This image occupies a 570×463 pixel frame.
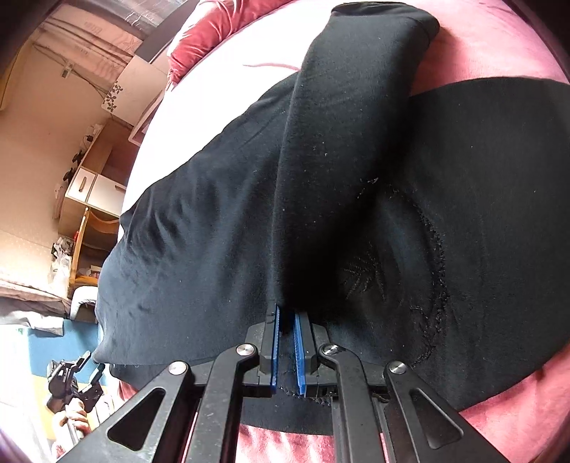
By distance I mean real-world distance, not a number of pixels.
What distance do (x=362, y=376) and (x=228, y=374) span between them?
4.6 centimetres

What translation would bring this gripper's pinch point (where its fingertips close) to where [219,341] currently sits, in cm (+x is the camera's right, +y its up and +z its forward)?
(-4.9, -3.4, 2.4)

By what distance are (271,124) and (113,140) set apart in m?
2.19

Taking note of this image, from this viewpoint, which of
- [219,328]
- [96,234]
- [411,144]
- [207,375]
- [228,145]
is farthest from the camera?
[96,234]

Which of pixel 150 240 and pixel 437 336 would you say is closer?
pixel 437 336

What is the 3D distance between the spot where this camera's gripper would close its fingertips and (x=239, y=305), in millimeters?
40

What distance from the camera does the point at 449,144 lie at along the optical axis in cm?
9.3

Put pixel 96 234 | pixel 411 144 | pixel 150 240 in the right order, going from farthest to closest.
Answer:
pixel 96 234 → pixel 150 240 → pixel 411 144

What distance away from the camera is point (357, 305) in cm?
11.7

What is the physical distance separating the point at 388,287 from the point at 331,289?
0.03 metres

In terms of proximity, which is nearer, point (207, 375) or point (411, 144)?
point (207, 375)

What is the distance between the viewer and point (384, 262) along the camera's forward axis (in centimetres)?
11.3

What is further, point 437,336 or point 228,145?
point 228,145

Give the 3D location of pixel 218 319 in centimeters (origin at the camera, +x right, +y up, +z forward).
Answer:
(-5.0, -5.5, 16.0)

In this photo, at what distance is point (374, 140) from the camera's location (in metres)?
0.10

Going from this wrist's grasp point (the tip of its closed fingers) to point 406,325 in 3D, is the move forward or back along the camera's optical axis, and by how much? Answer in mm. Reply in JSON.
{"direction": "back", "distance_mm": 30}

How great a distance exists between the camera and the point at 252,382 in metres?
0.07

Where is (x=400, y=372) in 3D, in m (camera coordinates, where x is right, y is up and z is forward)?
(0.042, -0.044, 0.061)

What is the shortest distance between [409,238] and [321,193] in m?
0.06

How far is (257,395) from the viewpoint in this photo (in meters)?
0.07

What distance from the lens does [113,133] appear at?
1.35 metres

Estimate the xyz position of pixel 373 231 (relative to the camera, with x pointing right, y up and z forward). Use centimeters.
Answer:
(5.2, 1.0, 11.9)

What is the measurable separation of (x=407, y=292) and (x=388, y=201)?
2.07 inches

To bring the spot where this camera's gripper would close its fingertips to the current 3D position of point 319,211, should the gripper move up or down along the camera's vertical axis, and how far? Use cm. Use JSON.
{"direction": "up", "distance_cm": 5.6}

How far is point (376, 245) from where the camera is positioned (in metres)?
0.12

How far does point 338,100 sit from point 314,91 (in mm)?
14

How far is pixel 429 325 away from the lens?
9.2cm
